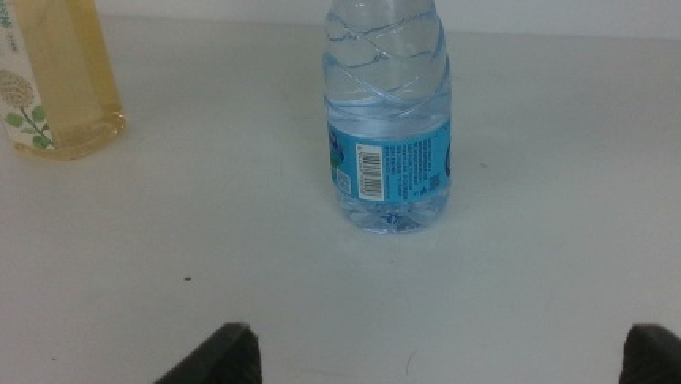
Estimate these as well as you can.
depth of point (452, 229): 40 cm
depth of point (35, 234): 42 cm
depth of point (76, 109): 47 cm
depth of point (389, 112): 34 cm
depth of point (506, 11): 61 cm
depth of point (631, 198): 41 cm
